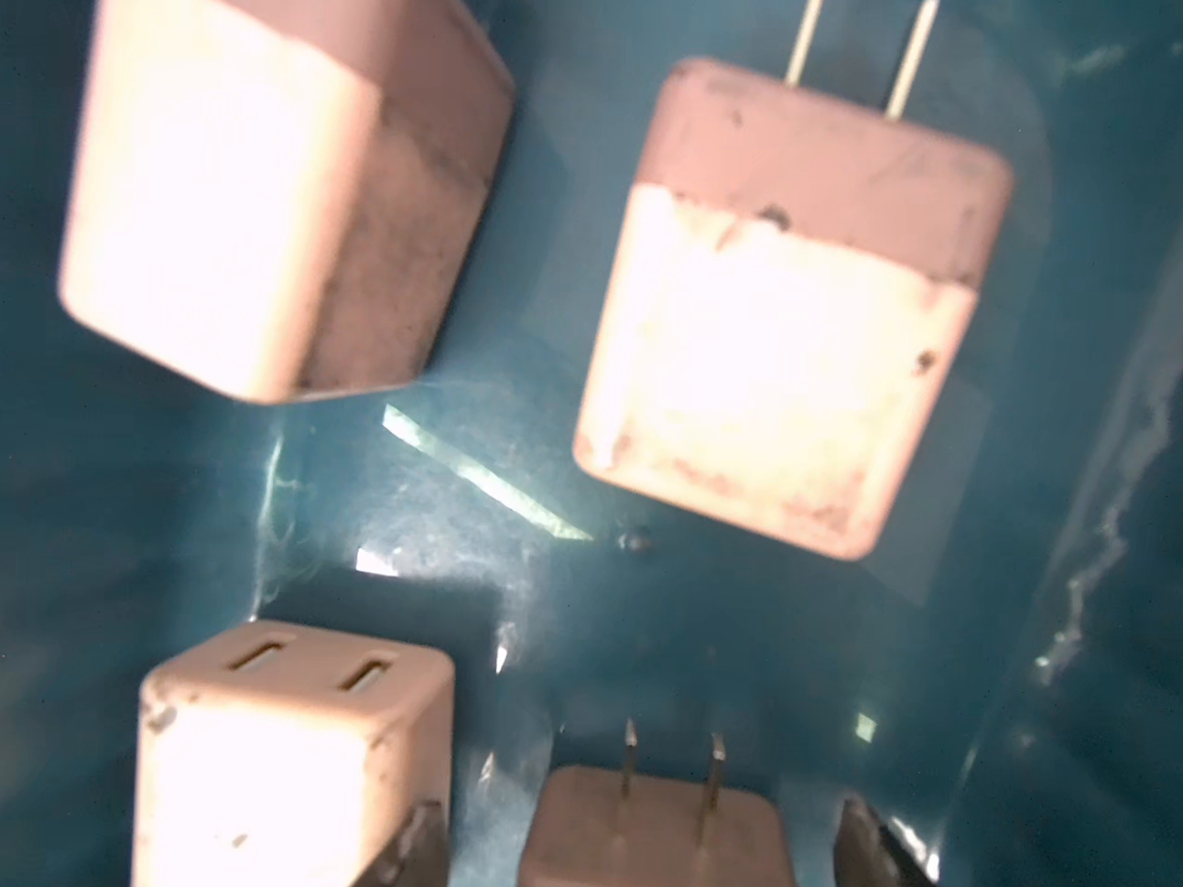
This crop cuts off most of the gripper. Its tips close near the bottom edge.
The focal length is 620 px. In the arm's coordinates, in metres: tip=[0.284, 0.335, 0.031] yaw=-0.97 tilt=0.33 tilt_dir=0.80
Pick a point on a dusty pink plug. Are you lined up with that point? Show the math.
Dusty pink plug: at (652, 881)
Going straight down, the gripper lands at: (650, 859)
Offset right in the picture ≈ 0.002 m
Offset up in the picture ≈ 0.002 m
Picture right, in the arm's axes = (cos(yaw), sin(yaw)) = (cos(-0.97), sin(-0.97)) = (0.565, -0.825)
Picture up, in the arm's axes = (-sin(yaw), cos(yaw)) = (0.825, 0.565)
Move = offset right × picture right + offset up × picture up = 0.002 × (0.565, -0.825) + 0.002 × (0.825, 0.565) = (0.003, -0.001) m
Target = tip + move = (0.284, 0.335) + (0.003, -0.001) = (0.287, 0.334) m
Distance to move = √(0.003² + (-0.001)²) = 0.003 m
Lined up (within 0.02 m)? 0.003 < 0.02, so yes
